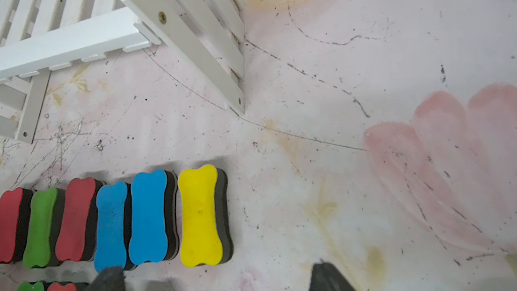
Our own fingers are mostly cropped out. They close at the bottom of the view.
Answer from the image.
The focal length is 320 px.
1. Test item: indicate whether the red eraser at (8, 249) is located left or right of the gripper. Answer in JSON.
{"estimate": "left"}
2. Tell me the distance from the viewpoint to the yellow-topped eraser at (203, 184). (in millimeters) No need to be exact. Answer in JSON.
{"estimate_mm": 262}
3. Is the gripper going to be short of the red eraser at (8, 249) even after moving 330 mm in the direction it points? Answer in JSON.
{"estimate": false}
